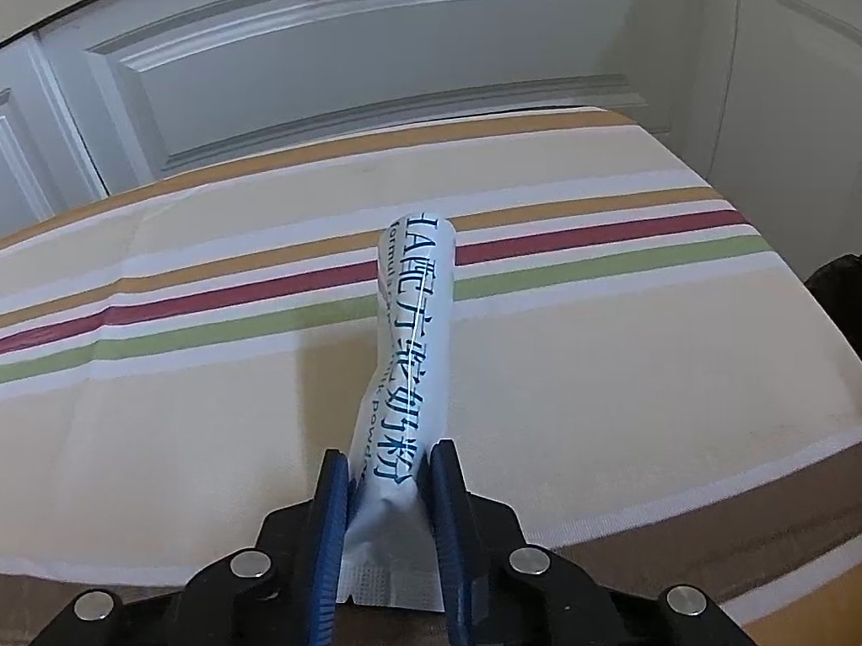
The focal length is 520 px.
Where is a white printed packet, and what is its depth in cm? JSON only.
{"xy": [401, 415], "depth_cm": 11.5}
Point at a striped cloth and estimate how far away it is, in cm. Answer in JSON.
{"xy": [96, 400], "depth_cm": 17.5}
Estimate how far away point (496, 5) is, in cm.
48.5
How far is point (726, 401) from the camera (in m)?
0.14
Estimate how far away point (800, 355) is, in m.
0.14
